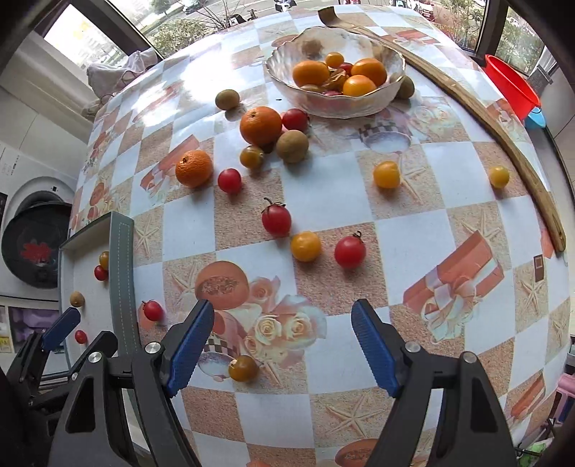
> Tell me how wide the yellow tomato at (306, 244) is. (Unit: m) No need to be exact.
0.02 meters.
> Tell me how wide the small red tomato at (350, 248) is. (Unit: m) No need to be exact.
0.02 meters.
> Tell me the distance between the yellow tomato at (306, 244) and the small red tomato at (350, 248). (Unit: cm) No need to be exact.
3 centimeters.
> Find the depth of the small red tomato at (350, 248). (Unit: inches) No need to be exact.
5 inches.
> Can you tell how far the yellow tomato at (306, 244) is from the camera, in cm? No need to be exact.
15 centimeters.
